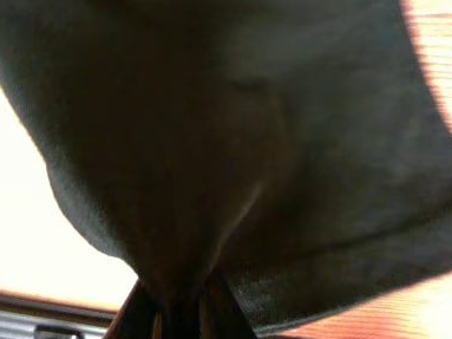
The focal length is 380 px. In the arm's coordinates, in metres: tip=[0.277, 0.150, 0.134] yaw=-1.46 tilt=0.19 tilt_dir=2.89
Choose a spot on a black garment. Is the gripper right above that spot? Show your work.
Black garment: pixel (204, 65)
Where the gripper would land: (197, 80)
Offset right in the picture ≈ 0.004 m
Offset up in the picture ≈ 0.007 m
Picture right, in the arm's axes = (cos(yaw), sin(yaw)) = (cos(-1.46), sin(-1.46)) = (0.111, -0.994)
Picture up, in the arm's axes = (-sin(yaw), cos(yaw)) = (0.994, 0.111)
Move = offset right × picture right + offset up × picture up = 0.004 × (0.111, -0.994) + 0.007 × (0.994, 0.111) = (0.007, -0.003) m
New position = tip + move = (0.277, 0.150) + (0.007, -0.003) = (0.284, 0.147) m
Length of the move = √(0.007² + (-0.003)²) = 0.008 m
Lined up (within 0.02 m)? 0.008 < 0.02, so yes
